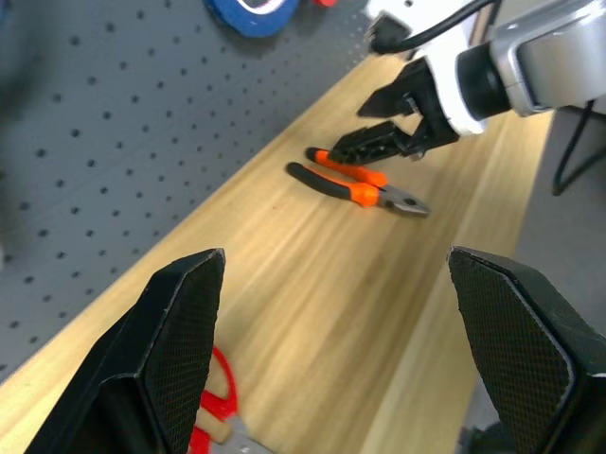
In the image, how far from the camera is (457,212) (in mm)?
374

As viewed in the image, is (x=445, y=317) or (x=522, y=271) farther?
(x=445, y=317)

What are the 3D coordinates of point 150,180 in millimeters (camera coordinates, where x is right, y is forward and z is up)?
(-130, 318, 42)

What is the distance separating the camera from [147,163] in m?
0.305

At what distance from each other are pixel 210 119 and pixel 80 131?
0.398 ft

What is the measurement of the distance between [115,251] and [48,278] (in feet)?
0.179

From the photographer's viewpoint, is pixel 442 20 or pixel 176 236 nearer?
pixel 442 20

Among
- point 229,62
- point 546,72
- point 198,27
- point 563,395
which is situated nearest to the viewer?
point 563,395

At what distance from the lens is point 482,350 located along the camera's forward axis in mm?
86

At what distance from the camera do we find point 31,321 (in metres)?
0.277

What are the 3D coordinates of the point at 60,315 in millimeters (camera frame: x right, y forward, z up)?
(-192, 294, -68)

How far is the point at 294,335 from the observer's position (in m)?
0.285

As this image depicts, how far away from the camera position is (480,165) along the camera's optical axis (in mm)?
428

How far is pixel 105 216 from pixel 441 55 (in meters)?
0.275

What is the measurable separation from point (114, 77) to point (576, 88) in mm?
285

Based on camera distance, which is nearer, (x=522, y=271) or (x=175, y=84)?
(x=522, y=271)

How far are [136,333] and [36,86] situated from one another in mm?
213

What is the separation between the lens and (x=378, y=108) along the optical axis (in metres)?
0.308

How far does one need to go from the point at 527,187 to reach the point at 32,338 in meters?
0.490

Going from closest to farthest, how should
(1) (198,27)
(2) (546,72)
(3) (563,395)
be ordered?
(3) (563,395), (2) (546,72), (1) (198,27)

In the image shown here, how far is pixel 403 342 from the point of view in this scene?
283mm

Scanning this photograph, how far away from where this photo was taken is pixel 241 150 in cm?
40.1

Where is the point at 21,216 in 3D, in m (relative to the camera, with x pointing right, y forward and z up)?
(-0.180, 0.237, 0.009)
